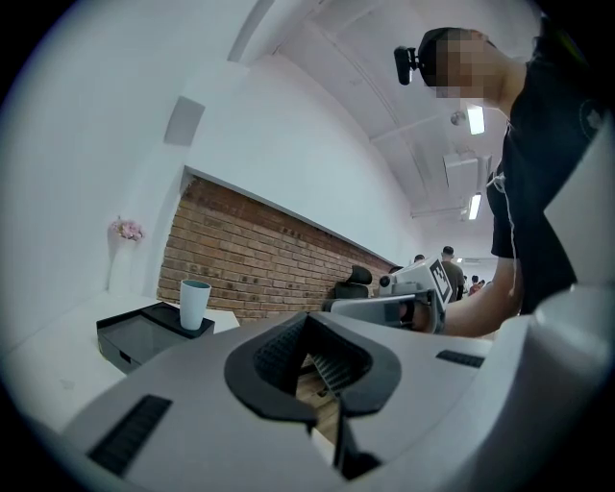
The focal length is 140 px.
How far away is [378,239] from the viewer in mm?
1740

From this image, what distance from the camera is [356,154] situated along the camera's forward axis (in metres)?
1.489

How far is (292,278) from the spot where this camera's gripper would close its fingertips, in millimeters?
1013

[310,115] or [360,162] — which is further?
[360,162]

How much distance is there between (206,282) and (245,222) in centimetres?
43.3

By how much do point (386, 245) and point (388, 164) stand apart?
1.474m

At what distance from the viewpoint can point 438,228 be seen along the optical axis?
3429 millimetres

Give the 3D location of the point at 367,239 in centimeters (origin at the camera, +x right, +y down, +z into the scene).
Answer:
(68.3, -6.5, 156.2)

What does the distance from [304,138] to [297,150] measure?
15.5 centimetres

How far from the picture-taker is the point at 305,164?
100.8 cm

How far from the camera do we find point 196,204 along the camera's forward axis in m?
0.693

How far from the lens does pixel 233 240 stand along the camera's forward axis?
0.829 meters

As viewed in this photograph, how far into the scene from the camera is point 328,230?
3.890 feet

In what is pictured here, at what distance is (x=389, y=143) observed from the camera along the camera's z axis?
5.766 ft

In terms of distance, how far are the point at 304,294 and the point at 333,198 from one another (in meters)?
0.855

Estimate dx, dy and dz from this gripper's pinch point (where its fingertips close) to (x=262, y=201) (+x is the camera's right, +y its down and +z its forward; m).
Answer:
(-0.282, -0.329, 0.749)

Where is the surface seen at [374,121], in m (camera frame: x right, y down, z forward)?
(0.904, -1.669, 1.488)

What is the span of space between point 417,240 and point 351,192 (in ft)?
10.458

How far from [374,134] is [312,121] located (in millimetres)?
1207

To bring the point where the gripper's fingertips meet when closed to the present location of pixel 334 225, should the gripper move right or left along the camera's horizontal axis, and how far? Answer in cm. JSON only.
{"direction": "right", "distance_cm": 23.0}

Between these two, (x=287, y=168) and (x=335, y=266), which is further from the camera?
(x=335, y=266)

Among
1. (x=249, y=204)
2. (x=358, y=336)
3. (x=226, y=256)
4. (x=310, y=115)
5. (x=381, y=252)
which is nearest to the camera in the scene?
(x=358, y=336)

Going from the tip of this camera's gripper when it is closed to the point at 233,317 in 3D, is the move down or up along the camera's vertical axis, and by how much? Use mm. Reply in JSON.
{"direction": "down", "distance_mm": 284}

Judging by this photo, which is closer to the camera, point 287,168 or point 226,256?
point 226,256

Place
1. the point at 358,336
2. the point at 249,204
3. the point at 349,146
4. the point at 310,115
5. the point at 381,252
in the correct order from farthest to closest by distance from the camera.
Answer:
the point at 381,252
the point at 349,146
the point at 310,115
the point at 249,204
the point at 358,336

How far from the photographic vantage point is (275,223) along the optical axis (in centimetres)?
100.8

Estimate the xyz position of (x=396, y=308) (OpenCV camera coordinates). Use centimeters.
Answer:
(9.0, 6.4, 12.5)
